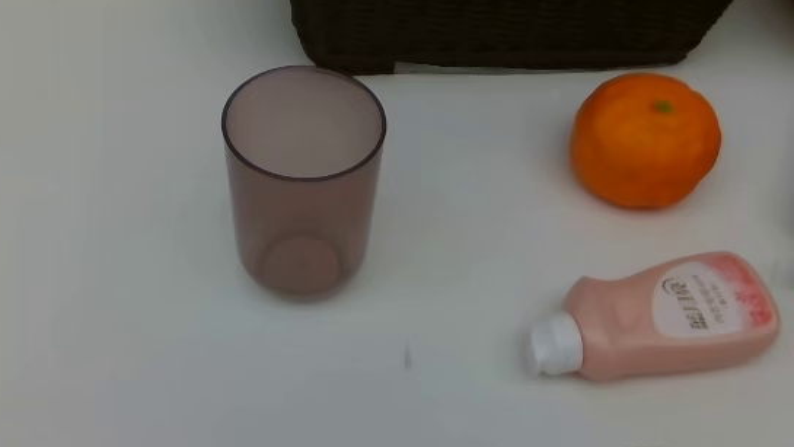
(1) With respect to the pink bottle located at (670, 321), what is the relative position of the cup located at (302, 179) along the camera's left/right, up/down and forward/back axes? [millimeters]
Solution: 165 left, 60 up, 46 back
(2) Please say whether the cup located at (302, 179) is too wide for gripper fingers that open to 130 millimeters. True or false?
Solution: False
